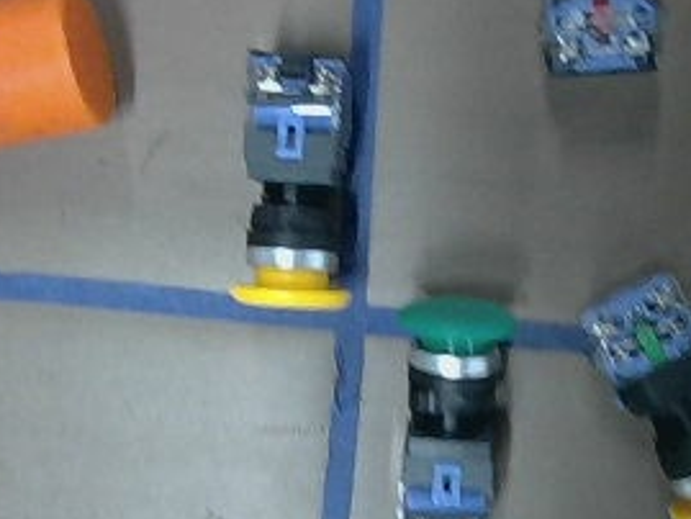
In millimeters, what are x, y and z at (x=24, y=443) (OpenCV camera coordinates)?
(-112, 64, 423)

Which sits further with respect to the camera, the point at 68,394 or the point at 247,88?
the point at 68,394

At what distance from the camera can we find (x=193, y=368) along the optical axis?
0.416m

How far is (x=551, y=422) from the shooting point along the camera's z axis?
1.335 feet

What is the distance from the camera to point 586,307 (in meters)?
0.402

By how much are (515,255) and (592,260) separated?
0.086 ft

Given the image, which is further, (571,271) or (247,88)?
(571,271)

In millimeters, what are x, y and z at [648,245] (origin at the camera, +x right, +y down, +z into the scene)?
(103, -5, 398)

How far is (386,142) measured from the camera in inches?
15.88

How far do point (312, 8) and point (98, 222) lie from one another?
10.3 cm

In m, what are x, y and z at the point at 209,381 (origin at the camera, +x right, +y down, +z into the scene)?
(-0.047, 0.042, 0.416)

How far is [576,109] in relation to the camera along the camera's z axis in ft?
1.300

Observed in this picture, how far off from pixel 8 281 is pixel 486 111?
0.571 ft

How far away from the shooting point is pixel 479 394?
37.4 centimetres

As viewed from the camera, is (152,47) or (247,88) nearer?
(247,88)

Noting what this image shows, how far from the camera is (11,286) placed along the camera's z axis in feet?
1.374

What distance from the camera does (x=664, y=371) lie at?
14.55 inches

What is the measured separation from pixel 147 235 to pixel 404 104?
0.324ft

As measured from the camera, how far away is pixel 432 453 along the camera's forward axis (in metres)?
0.373

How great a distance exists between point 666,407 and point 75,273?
0.204 metres

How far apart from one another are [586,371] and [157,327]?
0.149 metres
